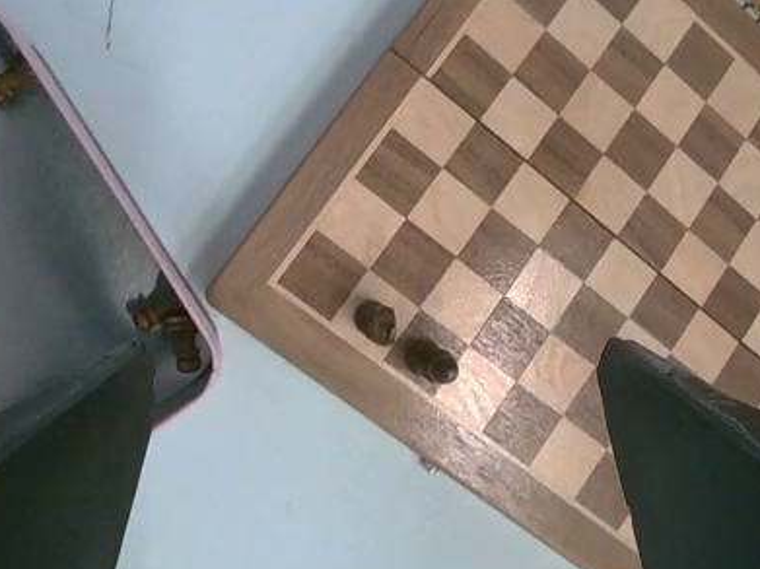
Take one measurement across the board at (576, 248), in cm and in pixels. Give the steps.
True size ≈ 28.1 cm
Edges: (424, 457), (746, 16)
Apparent size = √((746 - 424)² + (457 - 16)²) = 546 px
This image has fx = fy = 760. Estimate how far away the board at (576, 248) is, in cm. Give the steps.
Distance = focal length × true size / apparent size = 760 × 28.1 / 546 = 39.1 cm
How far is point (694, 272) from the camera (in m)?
0.387
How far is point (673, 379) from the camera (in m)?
0.116
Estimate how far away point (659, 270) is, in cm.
38.3
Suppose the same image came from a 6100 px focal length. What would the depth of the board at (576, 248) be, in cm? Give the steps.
Distance = focal length × true size / apparent size = 6100 × 28.1 / 546 = 313.9 cm
